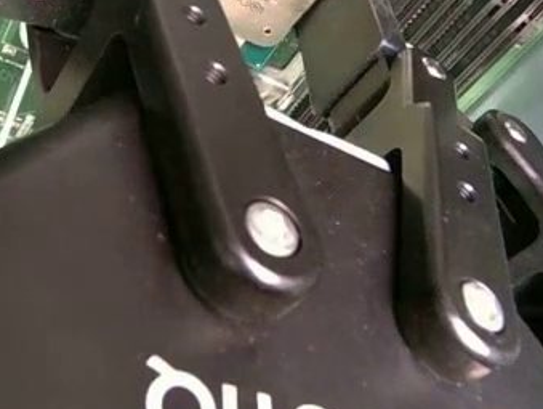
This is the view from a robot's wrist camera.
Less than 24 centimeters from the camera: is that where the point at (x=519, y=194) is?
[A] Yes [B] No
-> A
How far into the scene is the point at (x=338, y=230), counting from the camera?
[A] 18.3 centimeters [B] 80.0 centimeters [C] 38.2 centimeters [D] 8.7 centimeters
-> D
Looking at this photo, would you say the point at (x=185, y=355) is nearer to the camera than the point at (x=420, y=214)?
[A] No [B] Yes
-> B
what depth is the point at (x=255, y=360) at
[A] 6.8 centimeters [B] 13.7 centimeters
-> A
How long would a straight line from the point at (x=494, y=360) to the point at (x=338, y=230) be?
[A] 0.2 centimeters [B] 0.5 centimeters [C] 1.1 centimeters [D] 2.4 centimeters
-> D
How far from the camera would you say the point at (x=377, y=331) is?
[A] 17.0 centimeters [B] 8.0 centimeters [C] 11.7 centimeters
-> B
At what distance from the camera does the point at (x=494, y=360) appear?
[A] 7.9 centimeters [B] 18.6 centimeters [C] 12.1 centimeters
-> A
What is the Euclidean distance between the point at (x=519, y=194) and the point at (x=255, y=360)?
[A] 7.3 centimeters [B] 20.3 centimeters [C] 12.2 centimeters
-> A
